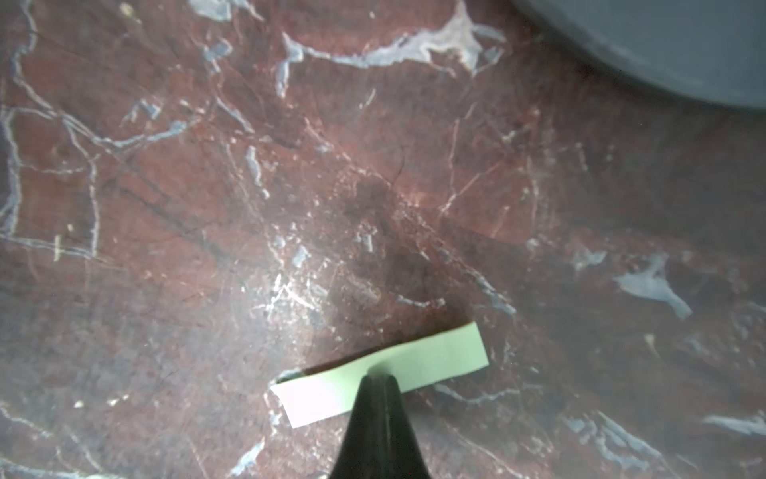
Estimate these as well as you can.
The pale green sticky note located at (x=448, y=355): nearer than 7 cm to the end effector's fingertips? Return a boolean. true
